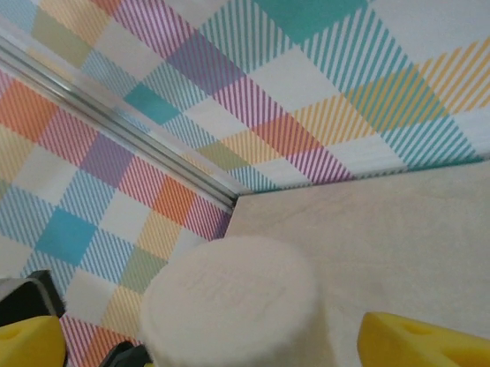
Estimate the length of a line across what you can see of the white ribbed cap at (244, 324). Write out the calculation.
Physical span ≈ 3.8 cm
Endpoints: (141, 324), (325, 324)
Apparent span = 325 - 141 = 184 px
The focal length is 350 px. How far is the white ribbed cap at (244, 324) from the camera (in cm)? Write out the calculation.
Depth = focal length · physical span / apparent span = 350 · 3.8 / 184 = 7.2 cm
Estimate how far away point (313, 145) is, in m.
0.55
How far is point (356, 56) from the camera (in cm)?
37.5
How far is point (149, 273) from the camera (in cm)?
74.8
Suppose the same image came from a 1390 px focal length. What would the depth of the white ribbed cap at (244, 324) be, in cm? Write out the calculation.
Depth = focal length · physical span / apparent span = 1390 · 3.8 / 184 = 28.7 cm
